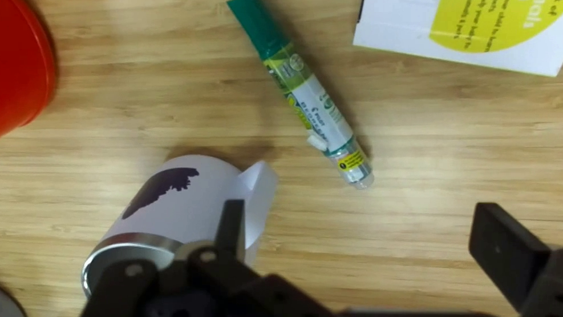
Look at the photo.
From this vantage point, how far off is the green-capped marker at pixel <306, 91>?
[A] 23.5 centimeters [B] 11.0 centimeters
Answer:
[A]
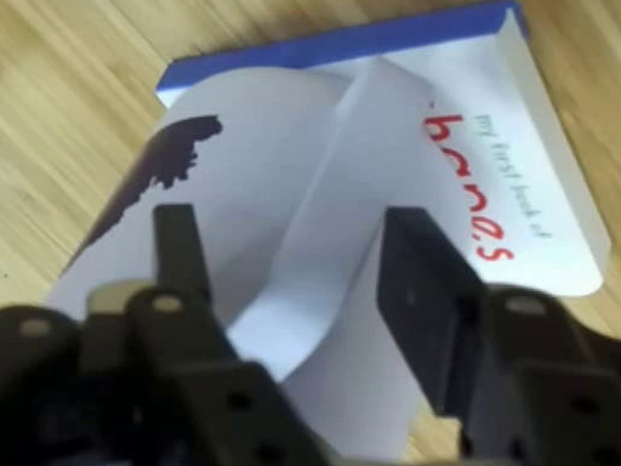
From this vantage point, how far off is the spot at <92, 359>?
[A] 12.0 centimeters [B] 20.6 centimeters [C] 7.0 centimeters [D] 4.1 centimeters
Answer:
[A]
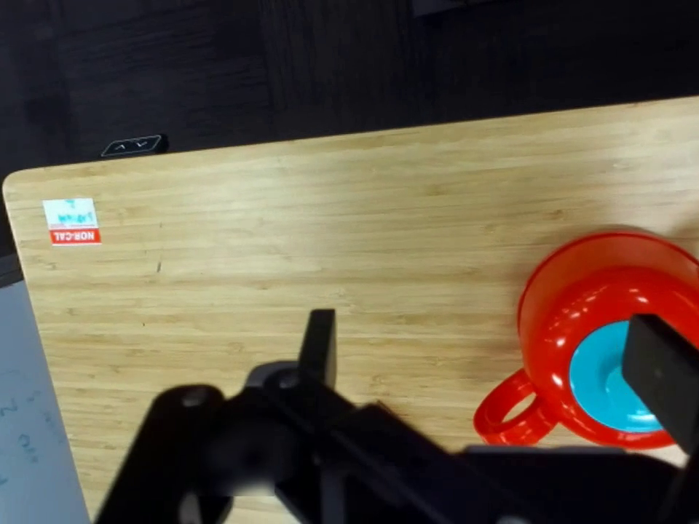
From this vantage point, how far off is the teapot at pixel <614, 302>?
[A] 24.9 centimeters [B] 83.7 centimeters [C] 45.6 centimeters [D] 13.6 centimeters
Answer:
[A]
